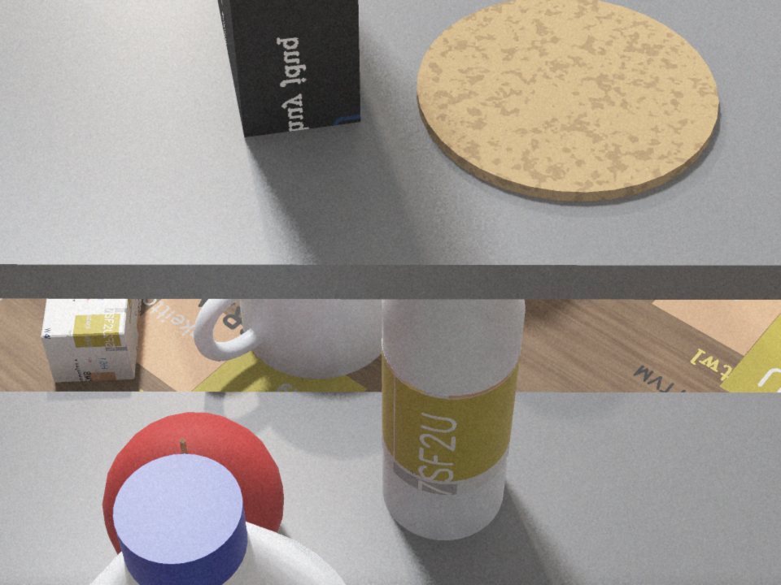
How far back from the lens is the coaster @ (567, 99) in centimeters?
43.6
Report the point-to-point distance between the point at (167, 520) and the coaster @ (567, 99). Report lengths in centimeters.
20.0
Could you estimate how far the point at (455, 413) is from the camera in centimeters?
57.3
